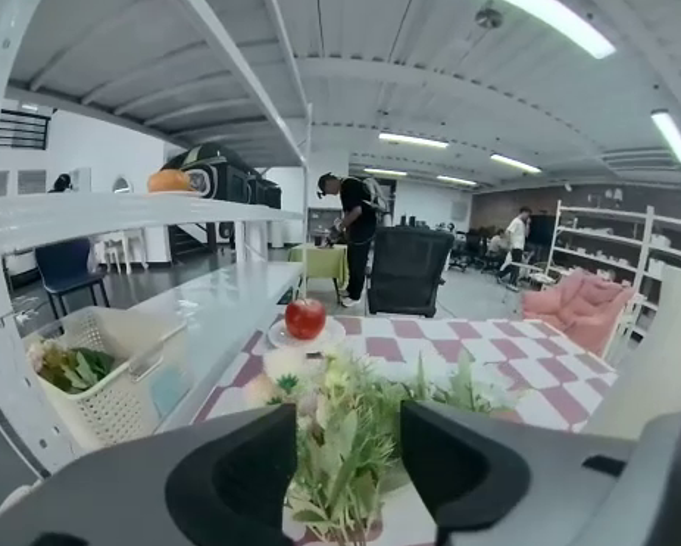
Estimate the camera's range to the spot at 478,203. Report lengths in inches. The depth is 215.2 inches.
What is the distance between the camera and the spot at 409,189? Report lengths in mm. Looks like 5482 millimetres.
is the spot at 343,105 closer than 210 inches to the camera Yes.
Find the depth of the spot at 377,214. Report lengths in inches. It's 94.0 inches away.
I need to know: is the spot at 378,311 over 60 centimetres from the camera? Yes.
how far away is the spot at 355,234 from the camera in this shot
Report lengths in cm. About 247.9 centimetres from the camera.
